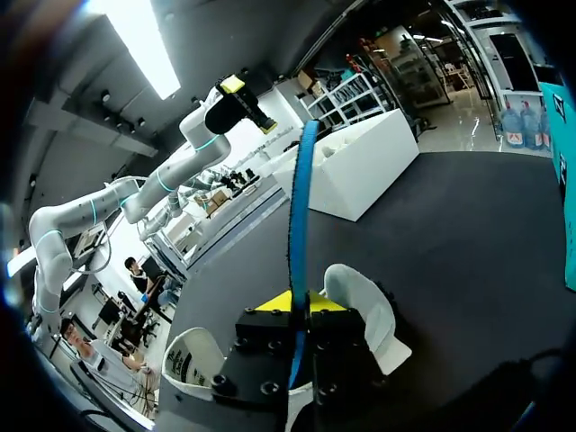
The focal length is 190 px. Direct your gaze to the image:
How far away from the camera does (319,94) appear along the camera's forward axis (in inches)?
146.82

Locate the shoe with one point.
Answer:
[363,303]

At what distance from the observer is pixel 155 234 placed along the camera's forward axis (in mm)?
1454

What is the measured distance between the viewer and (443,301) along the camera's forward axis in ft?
0.500

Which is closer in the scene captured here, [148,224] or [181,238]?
[148,224]

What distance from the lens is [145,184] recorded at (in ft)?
1.520

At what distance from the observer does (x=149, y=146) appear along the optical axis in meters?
2.982

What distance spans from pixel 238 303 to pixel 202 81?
4.519 m

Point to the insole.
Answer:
(300, 217)

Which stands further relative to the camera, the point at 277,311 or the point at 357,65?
the point at 357,65

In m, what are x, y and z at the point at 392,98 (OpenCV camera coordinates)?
(1.490, -2.014, 2.352)

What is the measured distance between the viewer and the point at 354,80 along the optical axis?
2525 millimetres

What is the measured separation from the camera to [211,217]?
400.0cm

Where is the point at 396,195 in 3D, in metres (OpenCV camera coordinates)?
(0.202, -0.055, 0.365)

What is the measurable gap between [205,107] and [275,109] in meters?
4.646

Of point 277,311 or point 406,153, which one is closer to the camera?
point 277,311

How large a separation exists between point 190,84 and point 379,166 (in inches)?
170.16

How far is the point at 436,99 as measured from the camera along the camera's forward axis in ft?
10.225

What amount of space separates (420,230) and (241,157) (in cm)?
441.2
